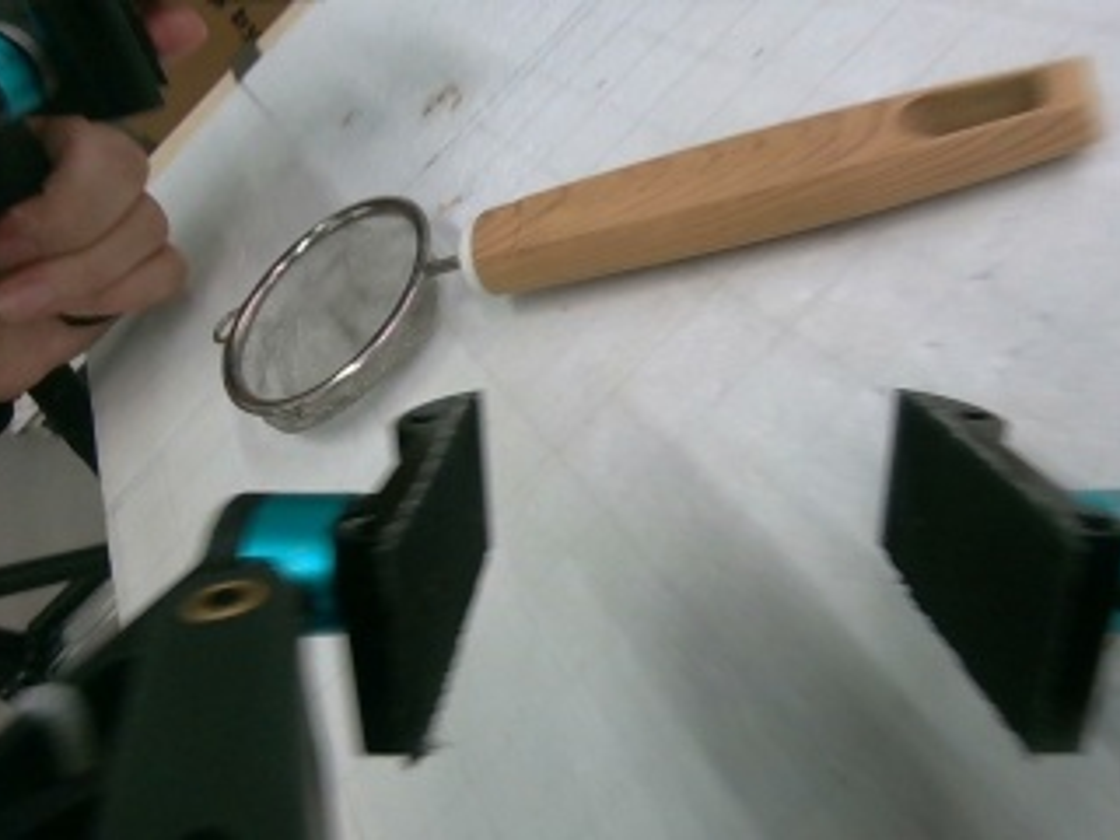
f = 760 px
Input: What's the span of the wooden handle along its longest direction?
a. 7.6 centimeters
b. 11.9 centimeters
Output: b
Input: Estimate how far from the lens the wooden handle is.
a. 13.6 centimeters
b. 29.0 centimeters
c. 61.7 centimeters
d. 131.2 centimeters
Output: a
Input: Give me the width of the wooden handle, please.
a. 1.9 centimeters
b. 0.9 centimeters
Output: a
